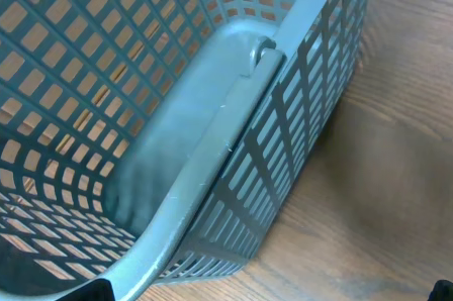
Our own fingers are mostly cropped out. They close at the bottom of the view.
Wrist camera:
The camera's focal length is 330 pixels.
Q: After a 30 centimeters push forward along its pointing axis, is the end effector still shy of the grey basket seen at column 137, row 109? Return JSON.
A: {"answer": true}
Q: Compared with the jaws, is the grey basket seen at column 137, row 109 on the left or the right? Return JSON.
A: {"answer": "left"}
